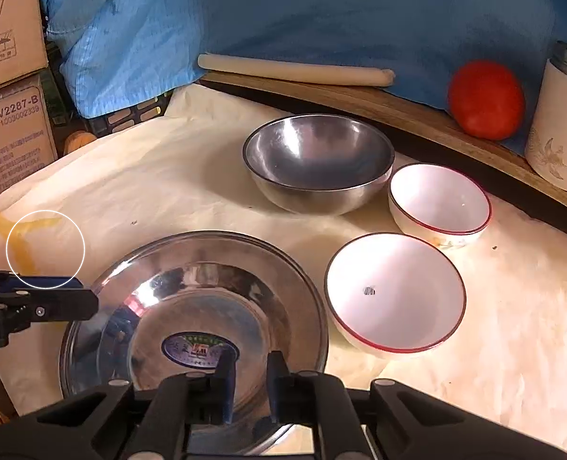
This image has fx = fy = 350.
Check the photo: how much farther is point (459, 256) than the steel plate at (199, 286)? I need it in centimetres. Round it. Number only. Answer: 7
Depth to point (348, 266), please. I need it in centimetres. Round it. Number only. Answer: 22
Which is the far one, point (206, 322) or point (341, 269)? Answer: point (341, 269)
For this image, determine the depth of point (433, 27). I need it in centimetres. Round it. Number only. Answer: 28
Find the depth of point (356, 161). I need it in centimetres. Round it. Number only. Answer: 30
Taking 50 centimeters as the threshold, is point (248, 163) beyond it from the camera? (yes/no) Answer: No.
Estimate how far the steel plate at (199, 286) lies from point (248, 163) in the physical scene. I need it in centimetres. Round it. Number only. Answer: 12
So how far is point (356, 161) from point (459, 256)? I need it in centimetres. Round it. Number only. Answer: 12
